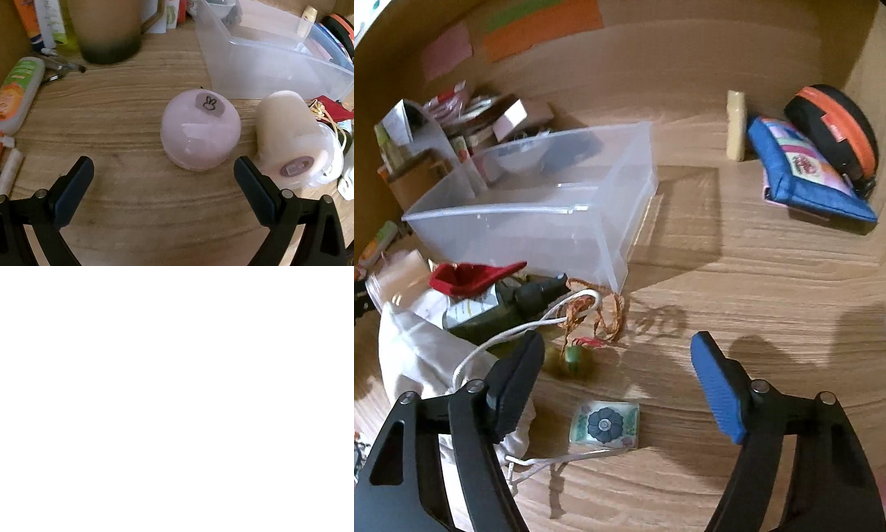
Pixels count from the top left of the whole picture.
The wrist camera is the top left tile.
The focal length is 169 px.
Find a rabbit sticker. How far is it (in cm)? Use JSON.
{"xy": [209, 104], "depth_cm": 11.0}
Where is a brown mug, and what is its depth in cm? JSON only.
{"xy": [108, 14], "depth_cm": 14.7}
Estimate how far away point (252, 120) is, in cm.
15.9
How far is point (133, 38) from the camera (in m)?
0.191
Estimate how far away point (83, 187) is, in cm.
8.8
